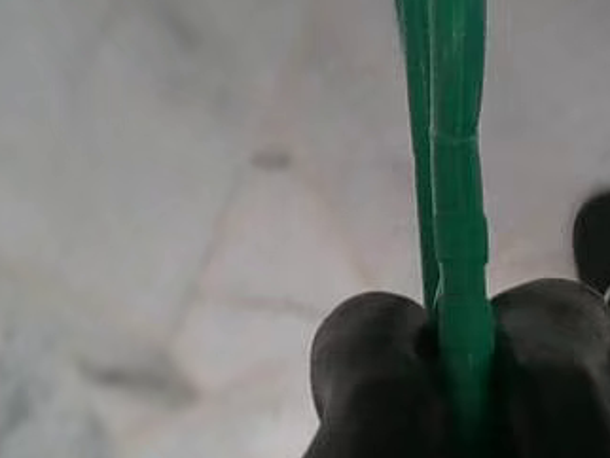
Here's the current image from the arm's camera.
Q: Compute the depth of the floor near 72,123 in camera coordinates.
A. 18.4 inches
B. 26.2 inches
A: B. 26.2 inches
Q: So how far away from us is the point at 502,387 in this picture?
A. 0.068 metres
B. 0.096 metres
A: A. 0.068 metres
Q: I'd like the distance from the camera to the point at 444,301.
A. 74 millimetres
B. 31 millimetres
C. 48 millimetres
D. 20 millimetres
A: A. 74 millimetres
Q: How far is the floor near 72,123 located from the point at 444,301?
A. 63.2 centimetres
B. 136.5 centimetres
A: A. 63.2 centimetres
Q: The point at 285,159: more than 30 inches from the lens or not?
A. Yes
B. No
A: B. No
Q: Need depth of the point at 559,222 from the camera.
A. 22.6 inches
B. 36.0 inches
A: A. 22.6 inches
